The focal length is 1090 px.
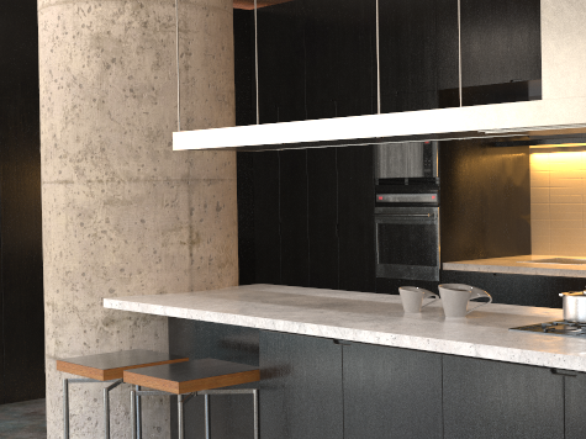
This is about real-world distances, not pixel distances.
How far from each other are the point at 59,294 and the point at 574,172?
3.89 metres

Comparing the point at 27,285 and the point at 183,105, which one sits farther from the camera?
the point at 27,285

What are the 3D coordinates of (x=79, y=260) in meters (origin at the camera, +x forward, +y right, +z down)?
(5.95, -1.12, 0.22)

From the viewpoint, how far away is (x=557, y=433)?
11.4 ft

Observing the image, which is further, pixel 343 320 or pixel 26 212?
pixel 26 212

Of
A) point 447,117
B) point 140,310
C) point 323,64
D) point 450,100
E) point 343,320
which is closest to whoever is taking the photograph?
point 447,117

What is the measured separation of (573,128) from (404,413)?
3.98 ft

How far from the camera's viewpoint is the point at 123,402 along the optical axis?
5901mm

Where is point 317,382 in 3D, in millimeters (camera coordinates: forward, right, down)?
(4419, 101, 656)

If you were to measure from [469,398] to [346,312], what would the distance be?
112 cm

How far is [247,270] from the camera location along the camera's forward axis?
9357 mm

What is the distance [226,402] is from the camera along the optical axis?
5521 mm

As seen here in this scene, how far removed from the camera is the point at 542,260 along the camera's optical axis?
25.4ft

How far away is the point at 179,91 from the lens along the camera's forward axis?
5927 millimetres

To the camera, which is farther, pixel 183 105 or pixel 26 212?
pixel 26 212

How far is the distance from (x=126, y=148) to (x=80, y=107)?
330 mm

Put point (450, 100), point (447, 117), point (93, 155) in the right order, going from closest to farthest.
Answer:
point (447, 117)
point (93, 155)
point (450, 100)

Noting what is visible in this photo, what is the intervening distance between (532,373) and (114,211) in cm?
295

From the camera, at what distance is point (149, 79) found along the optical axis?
5872 mm

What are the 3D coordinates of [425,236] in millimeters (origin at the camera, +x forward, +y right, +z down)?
(7786, 944, 120)

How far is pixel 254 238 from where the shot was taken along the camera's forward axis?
9391 millimetres

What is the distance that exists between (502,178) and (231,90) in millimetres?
2659

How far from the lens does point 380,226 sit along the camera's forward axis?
8.15 m
